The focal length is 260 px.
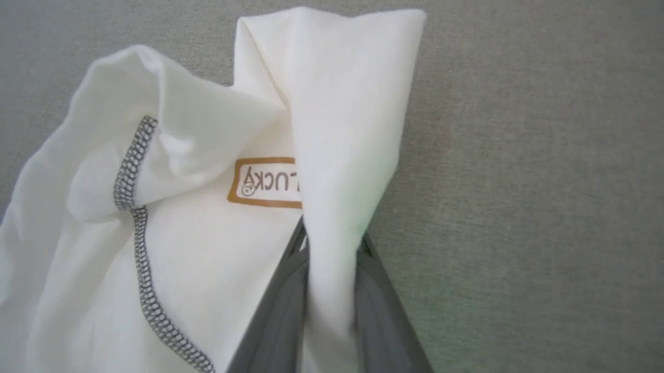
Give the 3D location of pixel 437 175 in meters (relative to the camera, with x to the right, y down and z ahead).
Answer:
(0.055, -0.005, 0.131)

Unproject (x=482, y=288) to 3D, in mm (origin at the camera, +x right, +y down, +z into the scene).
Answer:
(70, 47, 115)

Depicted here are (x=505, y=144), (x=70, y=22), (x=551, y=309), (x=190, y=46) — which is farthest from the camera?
(x=70, y=22)

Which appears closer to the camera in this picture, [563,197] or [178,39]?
[563,197]

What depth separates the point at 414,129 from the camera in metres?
0.140

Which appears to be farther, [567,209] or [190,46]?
[190,46]

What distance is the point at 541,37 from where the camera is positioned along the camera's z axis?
15.2 cm

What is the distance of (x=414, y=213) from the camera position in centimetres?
12.8

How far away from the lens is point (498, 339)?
0.359 ft

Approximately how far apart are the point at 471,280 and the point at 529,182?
2.25 inches

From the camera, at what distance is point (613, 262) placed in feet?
0.359

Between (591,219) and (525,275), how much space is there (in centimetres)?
4.2

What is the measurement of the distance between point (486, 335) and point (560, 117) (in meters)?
0.118

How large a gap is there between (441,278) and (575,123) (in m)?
0.110

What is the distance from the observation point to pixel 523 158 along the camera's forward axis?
12.8 cm

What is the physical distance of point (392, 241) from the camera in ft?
0.413

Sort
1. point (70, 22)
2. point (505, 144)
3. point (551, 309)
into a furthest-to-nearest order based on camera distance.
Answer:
point (70, 22)
point (505, 144)
point (551, 309)

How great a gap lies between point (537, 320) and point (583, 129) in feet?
0.329

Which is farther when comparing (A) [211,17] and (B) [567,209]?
(A) [211,17]

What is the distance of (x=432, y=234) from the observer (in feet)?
0.406

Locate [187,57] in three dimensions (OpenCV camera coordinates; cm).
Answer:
(-10.5, -9.4, 18.7)

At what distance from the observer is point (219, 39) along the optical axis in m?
0.189

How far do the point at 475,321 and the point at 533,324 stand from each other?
0.024 metres
